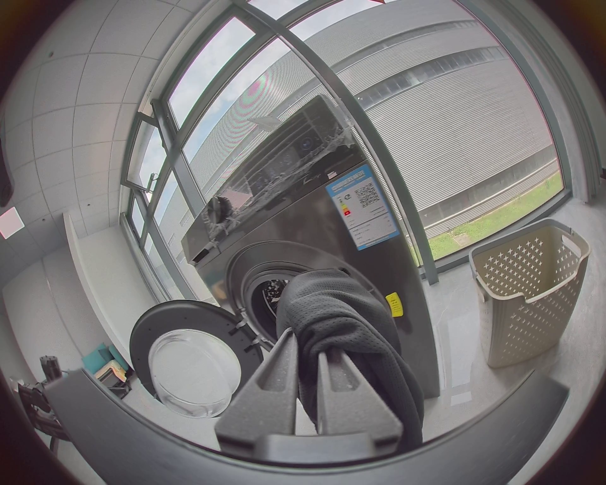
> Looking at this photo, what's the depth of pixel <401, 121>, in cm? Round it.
about 66 centimetres
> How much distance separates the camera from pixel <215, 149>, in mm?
about 1216 millimetres
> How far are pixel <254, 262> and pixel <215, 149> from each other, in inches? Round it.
about 54 inches
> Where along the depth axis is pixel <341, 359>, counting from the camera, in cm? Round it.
about 6 centimetres
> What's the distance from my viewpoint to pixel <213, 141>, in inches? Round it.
about 47 inches
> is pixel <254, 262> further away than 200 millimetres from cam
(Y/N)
Y
